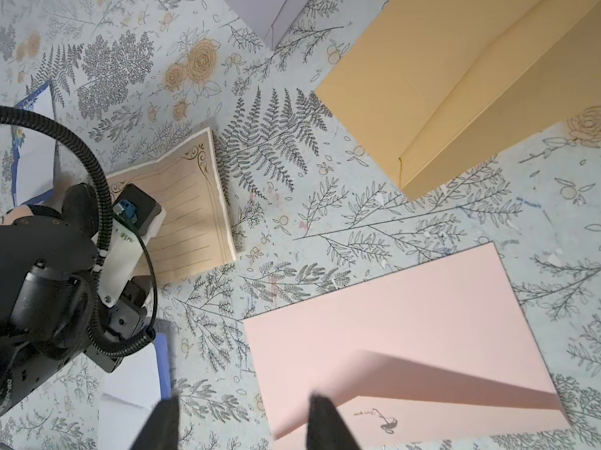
What side-to-side motion aligns the claw with the envelope at pixel (497, 44)? Measure in centimetres. Leave out the unit. Count left as positive. Answer: -17.4
Vertically, in the tool's frame, how far is it from the tool tip's line to the envelope at pixel (497, 44)? Measure in centimetres. Leave out the unit. Positive means up. Answer: +4.5
What advance is still needed to bring the fingertips level with the envelope at pixel (497, 44)? Measure in centimetres. Leave out the unit. Answer: 23.2
